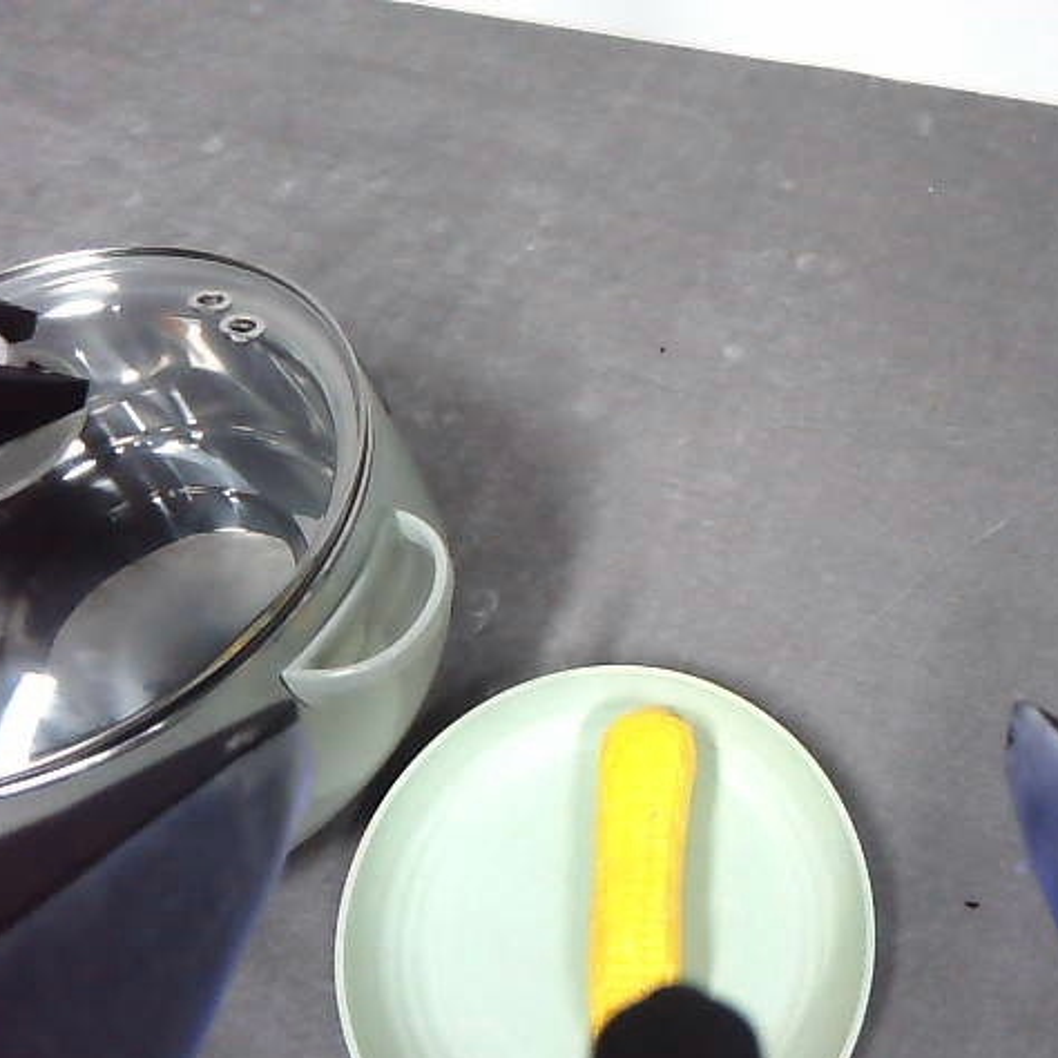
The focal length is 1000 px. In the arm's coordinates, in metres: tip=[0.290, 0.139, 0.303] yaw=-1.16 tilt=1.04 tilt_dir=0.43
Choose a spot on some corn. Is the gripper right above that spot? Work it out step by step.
Corn: pixel (643, 849)
Spot straight below the gripper: below the picture
Offset right in the picture ≈ -0.009 m
Offset up in the picture ≈ 0.075 m
Picture right, in the arm's axes = (cos(yaw), sin(yaw)) = (cos(-1.16), sin(-1.16)) = (0.399, -0.917)
Picture up, in the arm's axes = (-sin(yaw), cos(yaw)) = (0.917, 0.399)
Move = offset right · picture right + offset up · picture up = -0.009 · (0.399, -0.917) + 0.075 · (0.917, 0.399) = (0.065, 0.038) m
Target = tip + move = (0.290, 0.139) + (0.065, 0.038) = (0.355, 0.177) m
Length of the move = √(0.065² + 0.038²) = 0.075 m
Lined up (within 0.02 m)? 0.075 ≥ 0.02, so no
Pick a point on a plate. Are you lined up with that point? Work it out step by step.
Plate: pixel (467, 896)
Spot straight below the gripper: below the picture
Offset right in the picture ≈ -0.080 m
Offset up in the picture ≈ 0.070 m
Picture right, in the arm's axes = (cos(yaw), sin(yaw)) = (cos(-1.16), sin(-1.16)) = (0.399, -0.917)
Picture up, in the arm's axes = (-sin(yaw), cos(yaw)) = (0.917, 0.399)
Move = offset right · picture right + offset up · picture up = -0.080 · (0.399, -0.917) + 0.070 · (0.917, 0.399) = (0.032, 0.101) m
Target = tip + move = (0.290, 0.139) + (0.032, 0.101) = (0.322, 0.240) m
Length of the move = √(0.032² + 0.101²) = 0.106 m
Lined up (within 0.02 m)? 0.106 ≥ 0.02, so no
